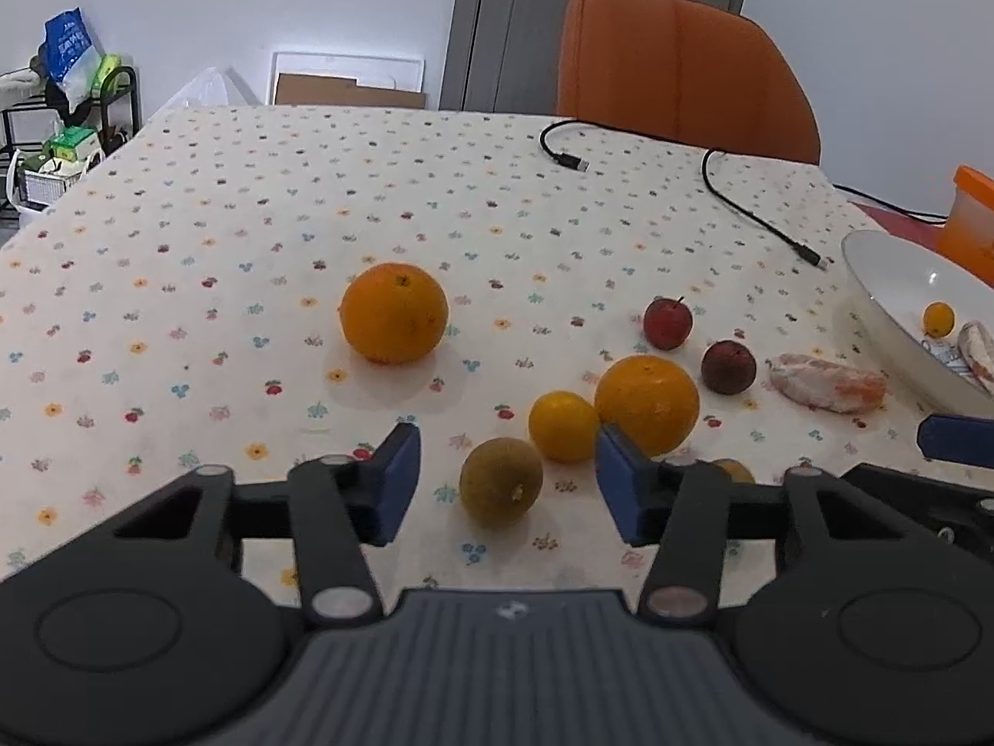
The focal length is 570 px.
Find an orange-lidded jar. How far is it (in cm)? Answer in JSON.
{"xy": [988, 218], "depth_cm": 39.5}
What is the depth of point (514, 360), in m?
0.24
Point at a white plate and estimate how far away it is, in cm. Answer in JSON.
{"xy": [899, 277], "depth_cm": 36.1}
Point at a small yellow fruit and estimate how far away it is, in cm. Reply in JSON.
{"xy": [561, 416], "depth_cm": 19.4}
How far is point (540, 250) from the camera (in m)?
0.33
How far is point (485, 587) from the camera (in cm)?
15.5
